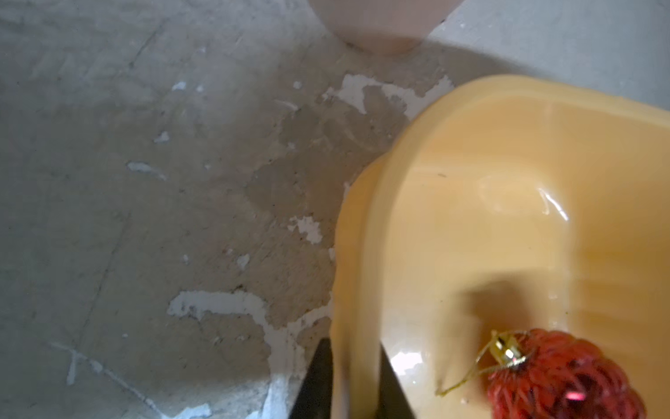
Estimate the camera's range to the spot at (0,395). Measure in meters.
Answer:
Depth: 0.105 meters.
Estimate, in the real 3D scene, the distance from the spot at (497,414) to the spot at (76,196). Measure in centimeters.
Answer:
Best guess: 17.6 centimeters.
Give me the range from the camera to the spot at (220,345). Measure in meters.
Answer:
Roughly 0.123 meters from the viewpoint.
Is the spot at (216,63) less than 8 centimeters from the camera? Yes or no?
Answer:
no
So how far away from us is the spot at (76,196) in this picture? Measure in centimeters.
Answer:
The depth is 10.9 centimeters.
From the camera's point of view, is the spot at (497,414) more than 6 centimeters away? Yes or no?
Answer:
yes
